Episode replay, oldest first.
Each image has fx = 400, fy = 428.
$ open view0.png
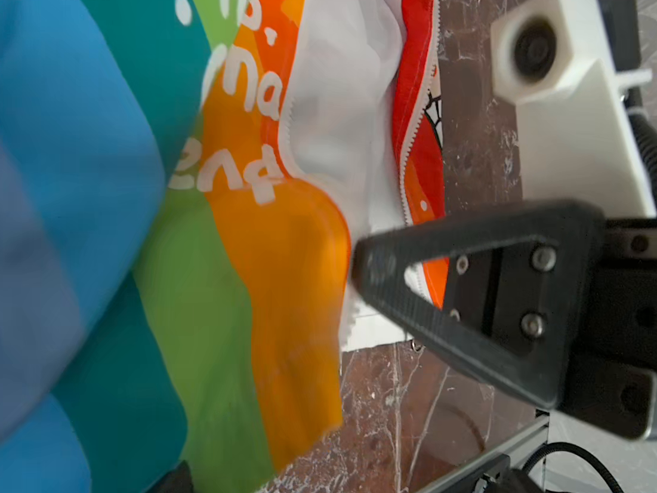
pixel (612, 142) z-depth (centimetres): 14.2
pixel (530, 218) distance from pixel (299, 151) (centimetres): 14.0
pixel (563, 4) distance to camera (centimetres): 13.7
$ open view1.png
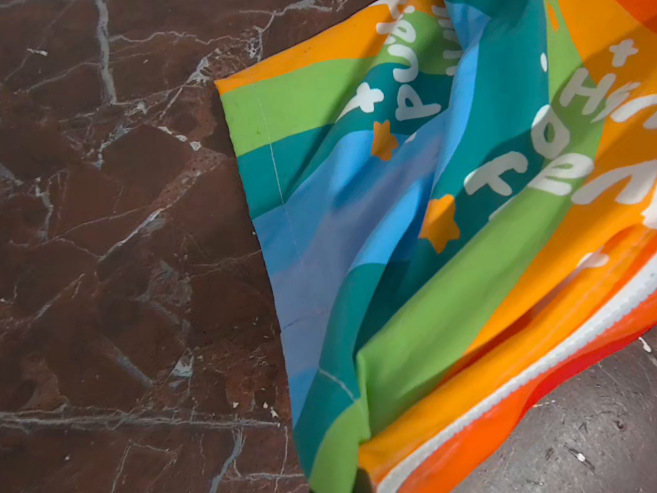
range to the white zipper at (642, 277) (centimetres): 12.1
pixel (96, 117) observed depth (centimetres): 24.7
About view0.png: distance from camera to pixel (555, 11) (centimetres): 13.9
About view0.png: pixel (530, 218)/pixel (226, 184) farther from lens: pixel (226, 184)
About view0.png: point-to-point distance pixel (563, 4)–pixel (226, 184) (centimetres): 14.8
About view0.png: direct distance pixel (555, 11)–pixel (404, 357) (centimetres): 26.4
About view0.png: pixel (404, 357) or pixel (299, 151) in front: pixel (299, 151)
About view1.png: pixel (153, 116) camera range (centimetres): 24.9
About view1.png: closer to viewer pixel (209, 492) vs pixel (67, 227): pixel (209, 492)
